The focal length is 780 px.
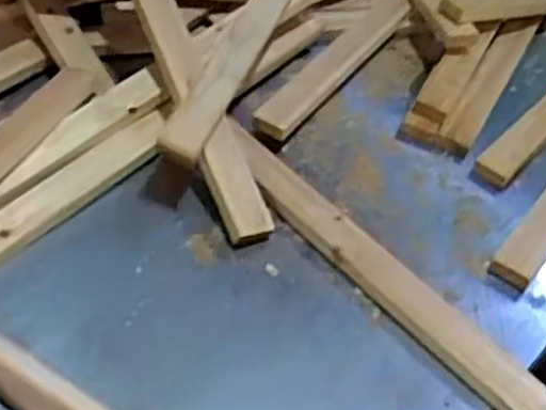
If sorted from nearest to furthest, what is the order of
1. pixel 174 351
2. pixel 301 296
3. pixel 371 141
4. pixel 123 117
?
pixel 174 351
pixel 301 296
pixel 123 117
pixel 371 141

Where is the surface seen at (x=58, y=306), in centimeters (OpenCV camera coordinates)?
(-18.4, 8.7, 67.1)

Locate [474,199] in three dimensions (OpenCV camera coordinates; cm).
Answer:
(21.6, -0.7, 84.9)

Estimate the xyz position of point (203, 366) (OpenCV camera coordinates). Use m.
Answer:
(-0.059, 0.135, 0.662)

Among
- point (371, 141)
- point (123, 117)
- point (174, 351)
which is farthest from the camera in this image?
point (371, 141)

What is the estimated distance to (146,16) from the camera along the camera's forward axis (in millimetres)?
888

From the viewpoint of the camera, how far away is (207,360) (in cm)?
66.7

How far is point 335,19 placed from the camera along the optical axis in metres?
1.02

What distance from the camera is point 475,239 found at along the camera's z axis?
2.657ft

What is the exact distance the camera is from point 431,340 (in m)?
0.71

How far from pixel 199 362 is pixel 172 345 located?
0.03 m

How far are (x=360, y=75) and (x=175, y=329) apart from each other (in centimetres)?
45.9

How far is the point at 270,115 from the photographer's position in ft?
2.86

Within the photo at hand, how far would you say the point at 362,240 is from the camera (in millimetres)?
779

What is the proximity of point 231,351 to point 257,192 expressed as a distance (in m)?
0.18

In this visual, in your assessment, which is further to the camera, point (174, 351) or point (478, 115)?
point (478, 115)

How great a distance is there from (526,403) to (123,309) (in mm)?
350

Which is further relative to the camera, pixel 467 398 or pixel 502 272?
pixel 502 272

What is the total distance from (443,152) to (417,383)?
31.0 centimetres

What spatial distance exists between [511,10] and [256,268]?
55.7 cm

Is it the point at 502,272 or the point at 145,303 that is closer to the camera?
the point at 145,303

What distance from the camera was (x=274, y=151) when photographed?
86.6cm

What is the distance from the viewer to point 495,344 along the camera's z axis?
0.71 metres
